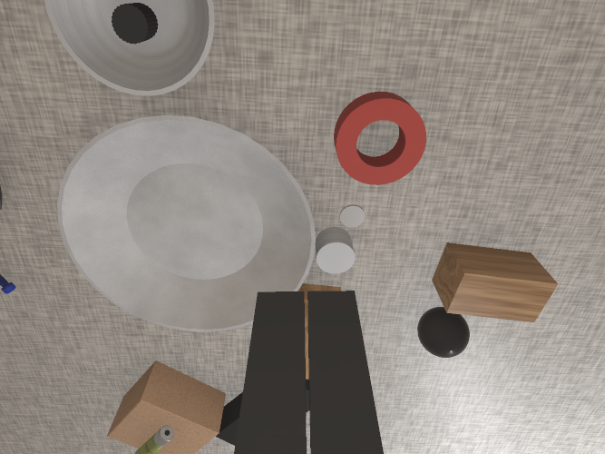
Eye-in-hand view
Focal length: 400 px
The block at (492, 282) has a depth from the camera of 294 mm.
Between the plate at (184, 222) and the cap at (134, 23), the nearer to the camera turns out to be the cap.
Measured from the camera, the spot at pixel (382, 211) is 308 mm away.
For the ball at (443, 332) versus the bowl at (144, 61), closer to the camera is the bowl.
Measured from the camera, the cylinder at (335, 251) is 300 mm away.
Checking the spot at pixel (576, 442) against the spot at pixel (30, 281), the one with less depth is the spot at pixel (30, 281).
